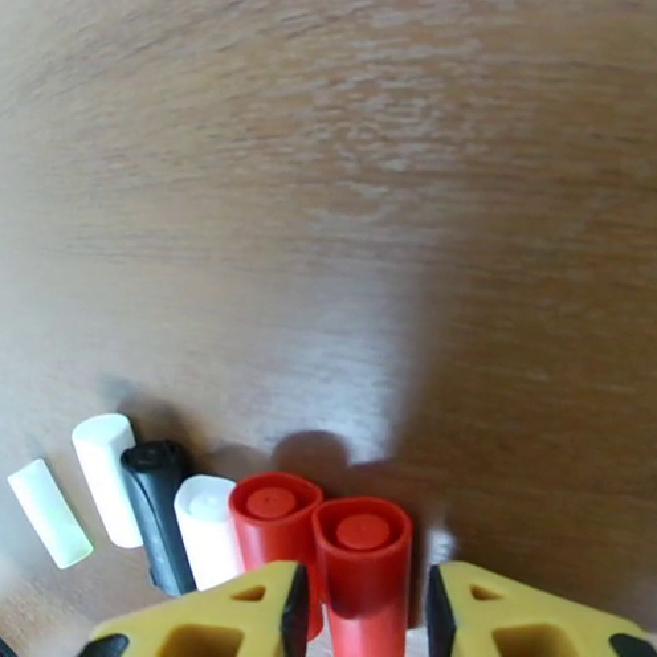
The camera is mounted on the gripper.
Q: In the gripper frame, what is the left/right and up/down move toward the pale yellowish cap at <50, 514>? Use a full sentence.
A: To line the gripper up with the pale yellowish cap at <50, 514> in its own frame, it should move 11.3 cm left and 5.0 cm down.
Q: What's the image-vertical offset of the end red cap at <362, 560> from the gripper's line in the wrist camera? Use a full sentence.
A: To line the gripper up with the end red cap at <362, 560> in its own frame, it must move 0.9 cm up.
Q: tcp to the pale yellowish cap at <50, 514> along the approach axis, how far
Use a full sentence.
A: Along the gripper's pointing direction, the pale yellowish cap at <50, 514> lies ahead of the fingertips by 4.2 cm.
